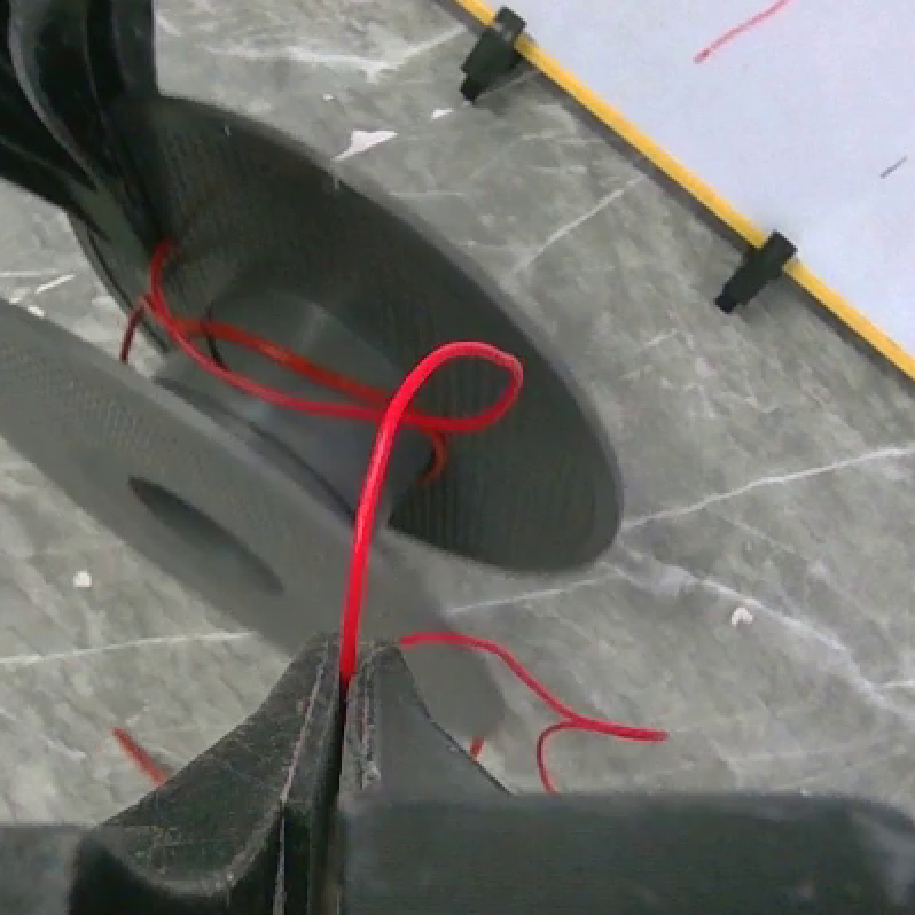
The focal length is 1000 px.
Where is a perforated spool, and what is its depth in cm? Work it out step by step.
Location: (278, 228)
Opposite edges: (138, 100), (593, 560)
Span in the image = √((593 − 138)² + (560 − 100)²) = 647 px
Physical span ≈ 17.2 cm
Depth = focal length × physical span ÷ span in the image = 1000 × 17.2 ÷ 647 = 26.6 cm
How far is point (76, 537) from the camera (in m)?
0.387
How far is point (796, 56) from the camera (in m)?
0.391
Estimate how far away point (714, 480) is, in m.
0.428
